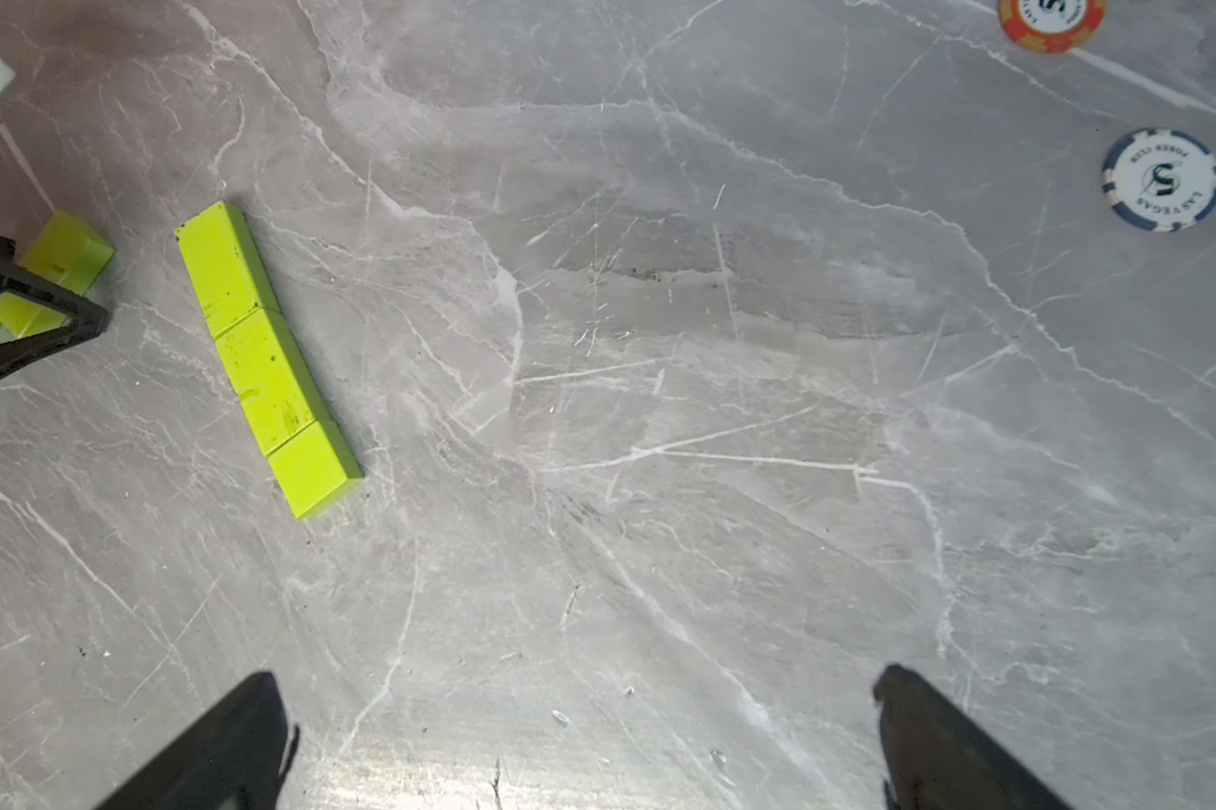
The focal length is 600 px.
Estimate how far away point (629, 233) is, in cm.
27.9
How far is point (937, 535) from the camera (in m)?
0.237
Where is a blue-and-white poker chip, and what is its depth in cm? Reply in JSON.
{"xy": [1160, 177], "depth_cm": 24.2}
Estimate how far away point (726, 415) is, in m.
0.258
